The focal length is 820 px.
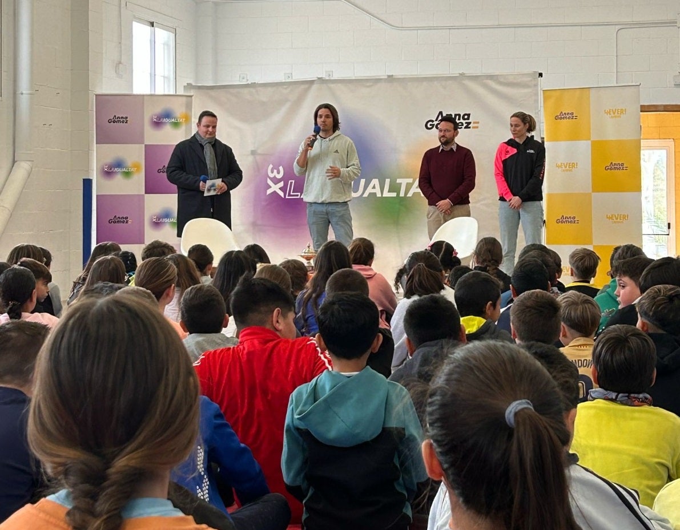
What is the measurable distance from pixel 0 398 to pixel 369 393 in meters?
0.78

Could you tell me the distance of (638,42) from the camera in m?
8.66

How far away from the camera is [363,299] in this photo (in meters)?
2.12

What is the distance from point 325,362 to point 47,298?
7.26ft

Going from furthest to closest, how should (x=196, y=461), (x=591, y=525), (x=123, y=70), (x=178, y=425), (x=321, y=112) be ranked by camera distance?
(x=123, y=70) → (x=321, y=112) → (x=196, y=461) → (x=591, y=525) → (x=178, y=425)

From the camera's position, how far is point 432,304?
2426 millimetres

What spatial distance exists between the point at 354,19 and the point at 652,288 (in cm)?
722

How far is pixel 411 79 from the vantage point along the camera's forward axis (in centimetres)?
747

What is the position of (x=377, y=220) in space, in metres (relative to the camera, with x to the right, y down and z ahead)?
(0.34, -0.41, 7.59)

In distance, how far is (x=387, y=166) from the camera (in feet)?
25.0

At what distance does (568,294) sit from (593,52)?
6600 mm

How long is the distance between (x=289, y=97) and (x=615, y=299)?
4615 mm

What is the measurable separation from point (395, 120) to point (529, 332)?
521cm

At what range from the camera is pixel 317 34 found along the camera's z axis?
9.35 meters

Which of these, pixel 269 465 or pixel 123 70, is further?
pixel 123 70

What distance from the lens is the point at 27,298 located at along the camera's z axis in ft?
10.1

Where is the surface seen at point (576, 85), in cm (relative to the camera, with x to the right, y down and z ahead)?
(252, -191, 878)

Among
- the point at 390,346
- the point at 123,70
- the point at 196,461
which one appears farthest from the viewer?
the point at 123,70

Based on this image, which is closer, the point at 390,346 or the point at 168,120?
the point at 390,346

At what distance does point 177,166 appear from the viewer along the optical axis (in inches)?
251

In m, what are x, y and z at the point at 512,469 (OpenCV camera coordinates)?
(0.19, 0.23, 0.92)

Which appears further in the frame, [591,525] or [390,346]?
[390,346]

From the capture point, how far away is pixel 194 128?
25.5 feet
